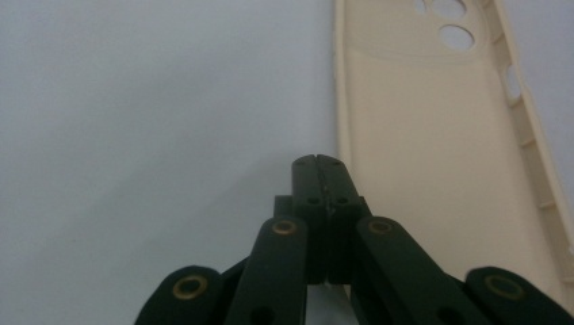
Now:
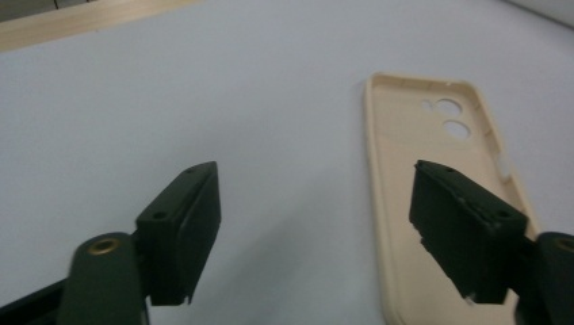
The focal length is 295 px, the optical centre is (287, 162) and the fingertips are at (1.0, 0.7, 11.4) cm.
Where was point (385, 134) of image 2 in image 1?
[358, 47]
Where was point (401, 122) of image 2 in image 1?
[383, 30]
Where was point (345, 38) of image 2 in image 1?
out of view
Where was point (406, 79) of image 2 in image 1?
out of view
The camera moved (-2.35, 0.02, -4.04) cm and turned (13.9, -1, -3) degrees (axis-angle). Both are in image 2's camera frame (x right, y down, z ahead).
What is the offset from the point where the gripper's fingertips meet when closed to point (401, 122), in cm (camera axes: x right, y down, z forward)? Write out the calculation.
In image 1: (383, 30)
Lens distortion: small
Without the rotation = (383, 30) rotated by (-13.9, 1, 3) degrees = (386, 113)
Disparity in x = 386 - 401 = -15 px
Pixels from centre = 386 - 287 = 99 px
Depth = (focal length * move right - pixels from centre * move ahead) / disparity = (295 * (-2.35) - 99 * (-4.04)) / (-15) = (-693.25 - (-399.96)) / (-15) = -293.29 / (-15) = 19.6 cm
Right of the camera = (x - centre x) * depth / focal length = (401 - 287) * 19.6 / 295 = 7.6 cm
Down from the camera = (y - centre y) * depth / focal length = (122 - 162) * 19.6 / 295 = -2.7 cm
Offset = (right, down, depth) - fingertips = (7.6, -2.7, 19.6) - (1.0, 0.7, 11.4) = (6.6, -3.4, 8.2) cm
Would closing now pinch that exact spot? no
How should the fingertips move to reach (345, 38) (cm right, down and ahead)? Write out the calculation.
In image 1: out of view, so can't triangulate
Depth: about 25.4 cm
Right of the camera: about 5.1 cm
Down from the camera: about -10.8 cm
Offset = (right, down, depth) - fingertips = (5.1, -10.8, 25.4) - (1.0, 0.7, 11.4) = (4.1, -11.5, 14.0) cm
Would closing now pinch that exact spot? no
